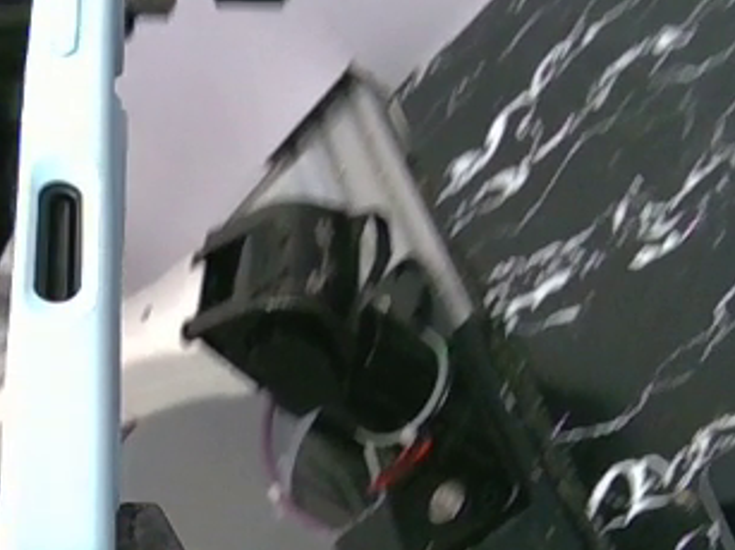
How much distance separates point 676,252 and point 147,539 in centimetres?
42.0

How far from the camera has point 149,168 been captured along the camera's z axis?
815 mm

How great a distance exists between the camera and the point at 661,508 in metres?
0.440

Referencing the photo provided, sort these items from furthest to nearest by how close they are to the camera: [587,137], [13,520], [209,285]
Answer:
1. [587,137]
2. [209,285]
3. [13,520]

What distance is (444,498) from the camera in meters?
0.520

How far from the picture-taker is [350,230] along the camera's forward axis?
51.0 cm

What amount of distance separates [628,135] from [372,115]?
0.787 feet

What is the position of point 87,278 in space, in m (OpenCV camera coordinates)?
(-0.033, 0.000, 0.120)

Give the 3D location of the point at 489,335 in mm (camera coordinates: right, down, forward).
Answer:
(60, 33, 565)

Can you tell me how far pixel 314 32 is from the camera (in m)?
0.784

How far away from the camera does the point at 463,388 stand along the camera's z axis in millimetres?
554

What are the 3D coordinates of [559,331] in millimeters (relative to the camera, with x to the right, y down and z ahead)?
(89, 29, 531)

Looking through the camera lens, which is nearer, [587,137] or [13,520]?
[13,520]

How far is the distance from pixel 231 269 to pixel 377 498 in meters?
0.151

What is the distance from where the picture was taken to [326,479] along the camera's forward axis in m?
0.597

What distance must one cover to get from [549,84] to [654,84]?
0.075m

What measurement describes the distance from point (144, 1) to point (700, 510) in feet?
0.930

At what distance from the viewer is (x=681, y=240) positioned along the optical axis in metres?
0.508

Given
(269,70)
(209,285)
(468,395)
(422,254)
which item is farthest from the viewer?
(269,70)

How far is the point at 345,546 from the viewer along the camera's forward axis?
0.556 m

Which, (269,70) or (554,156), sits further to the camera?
(269,70)

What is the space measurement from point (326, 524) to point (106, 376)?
19.01 inches

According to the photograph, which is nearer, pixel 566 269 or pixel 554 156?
pixel 566 269
